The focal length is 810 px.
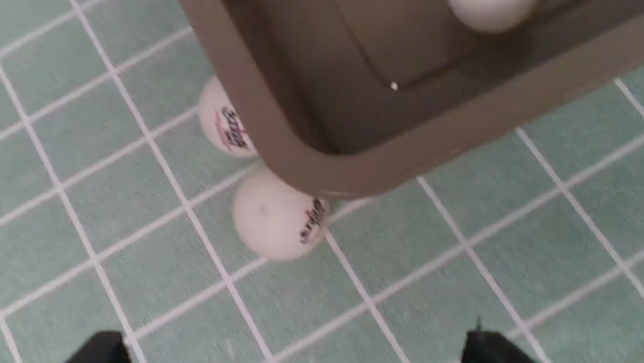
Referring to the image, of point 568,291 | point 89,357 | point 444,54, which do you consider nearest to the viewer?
point 89,357

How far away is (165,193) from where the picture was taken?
0.36 m

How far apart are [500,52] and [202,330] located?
178 mm

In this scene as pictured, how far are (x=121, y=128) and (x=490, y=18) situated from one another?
0.563 feet

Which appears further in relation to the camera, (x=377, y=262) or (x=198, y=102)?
(x=198, y=102)

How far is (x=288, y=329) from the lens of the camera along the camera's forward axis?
0.34 metres

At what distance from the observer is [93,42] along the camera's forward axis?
38.8 cm

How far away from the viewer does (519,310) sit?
13.05 inches

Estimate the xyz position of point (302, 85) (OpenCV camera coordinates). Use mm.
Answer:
(-9, -43, 368)

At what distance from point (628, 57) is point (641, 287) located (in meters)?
0.11

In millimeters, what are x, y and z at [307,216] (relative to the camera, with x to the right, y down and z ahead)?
(-6, 14, 328)

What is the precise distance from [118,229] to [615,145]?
0.22 meters

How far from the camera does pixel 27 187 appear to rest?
1.206ft

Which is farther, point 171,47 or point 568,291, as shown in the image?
point 171,47

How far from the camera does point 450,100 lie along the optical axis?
1.181 ft

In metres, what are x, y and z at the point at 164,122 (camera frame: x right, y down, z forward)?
(-0.073, -0.027, 0.372)

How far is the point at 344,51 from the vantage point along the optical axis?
372mm

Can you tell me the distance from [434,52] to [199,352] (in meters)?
0.17

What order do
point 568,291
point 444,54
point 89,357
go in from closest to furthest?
point 89,357
point 568,291
point 444,54

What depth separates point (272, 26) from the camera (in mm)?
381

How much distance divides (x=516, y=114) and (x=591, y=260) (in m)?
0.10

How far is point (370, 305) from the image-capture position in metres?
0.34

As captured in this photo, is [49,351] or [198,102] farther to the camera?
[198,102]
